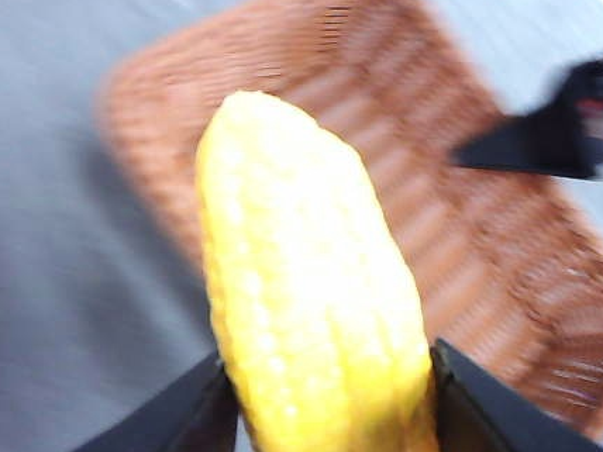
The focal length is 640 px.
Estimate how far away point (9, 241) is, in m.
0.409
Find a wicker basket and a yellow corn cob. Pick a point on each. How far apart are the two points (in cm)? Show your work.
Wicker basket: pixel (520, 286), depth: about 48.5 cm
Yellow corn cob: pixel (314, 300), depth: about 11.9 cm
Gap in the image plane: about 14.6 cm
Depth gap = 48.5 - 11.9 = 36.6 cm
Distance = sqrt(gap in the image plane^2 + depth gap^2) = sqrt(14.6^2 + 36.6^2) = 39.4 cm
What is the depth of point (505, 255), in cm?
48.4
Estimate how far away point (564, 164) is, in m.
0.360
